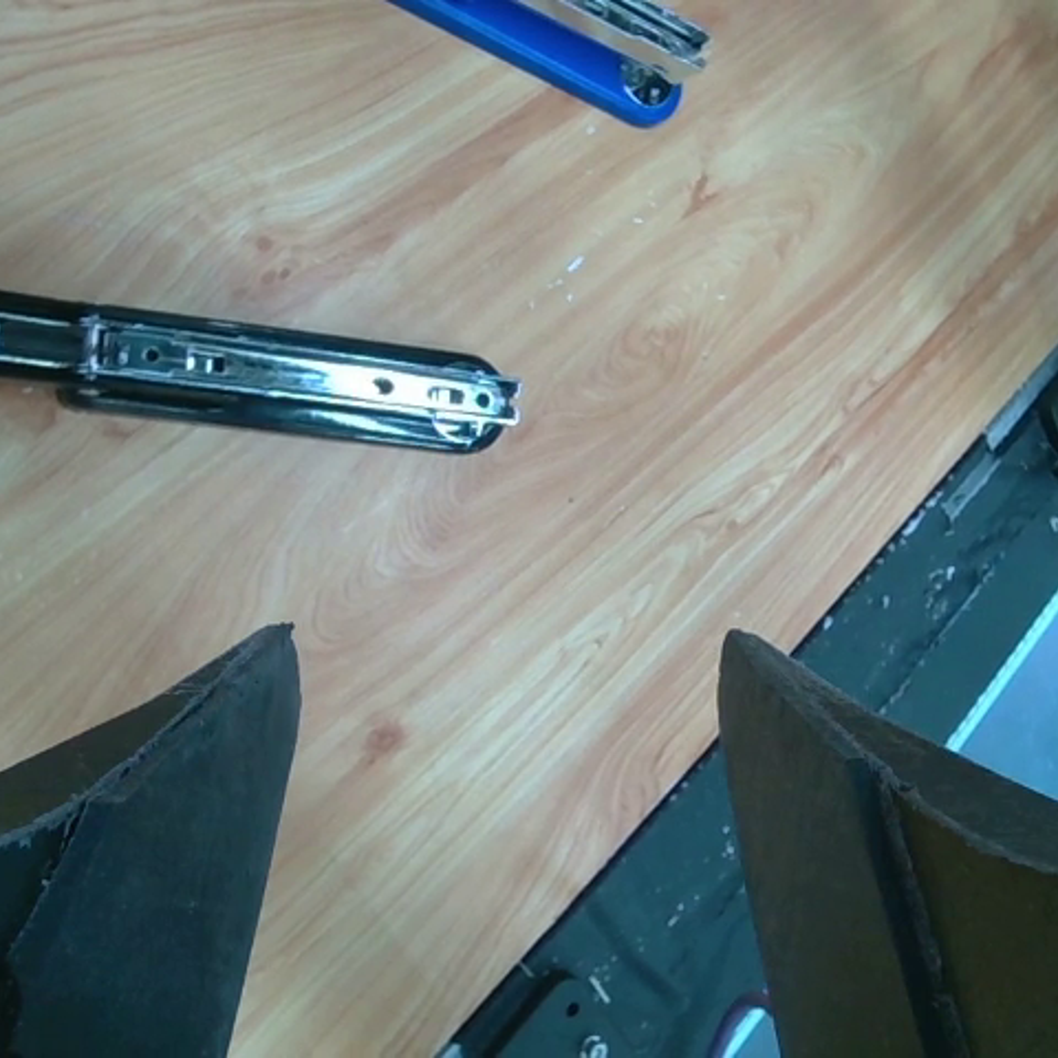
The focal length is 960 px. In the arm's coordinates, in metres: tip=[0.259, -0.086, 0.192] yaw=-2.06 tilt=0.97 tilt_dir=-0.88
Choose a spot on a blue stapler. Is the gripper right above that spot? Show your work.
Blue stapler: at (611, 49)
Spot straight below the gripper: (226, 573)
Gap right in the image: about 0.145 m
Gap up in the image: about 0.204 m
Image right, in the arm's axes = (cos(yaw), sin(yaw)) = (cos(-2.06), sin(-2.06)) = (-0.470, -0.883)
Image up, in the arm's axes = (-sin(yaw), cos(yaw)) = (0.883, -0.470)
Move = gap right * image right + gap up * image up = 0.145 * (-0.470, -0.883) + 0.204 * (0.883, -0.470) = (0.112, -0.224) m
Goal = tip + move = (0.259, -0.086) + (0.112, -0.224) = (0.371, -0.310) m
Distance to move = sqrt(0.112^2 + (-0.224)^2) = 0.250 m
Lined up (within 0.02 m)? 0.250 >= 0.02, so no
